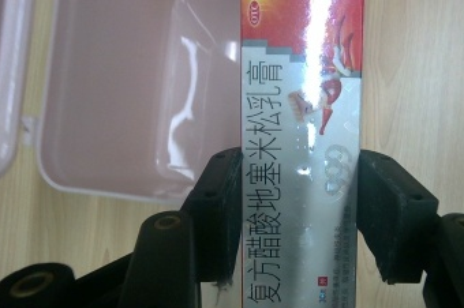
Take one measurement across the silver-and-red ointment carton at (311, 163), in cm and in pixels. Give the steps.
True size ≈ 3.4 cm
Edges: (241, 162), (357, 164)
Size in pixels = √((357 - 241)² + (164 - 162)²) = 116 px
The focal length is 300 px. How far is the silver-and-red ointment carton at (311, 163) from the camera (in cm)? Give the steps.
Depth = focal length × true size / size in pixels = 300 × 3.4 / 116 = 8.8 cm
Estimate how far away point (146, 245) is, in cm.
5.9
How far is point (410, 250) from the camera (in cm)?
7.1
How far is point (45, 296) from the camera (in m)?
0.051
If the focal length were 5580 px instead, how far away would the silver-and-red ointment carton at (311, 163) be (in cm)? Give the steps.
Depth = focal length × true size / size in pixels = 5580 × 3.4 / 116 = 163.6 cm
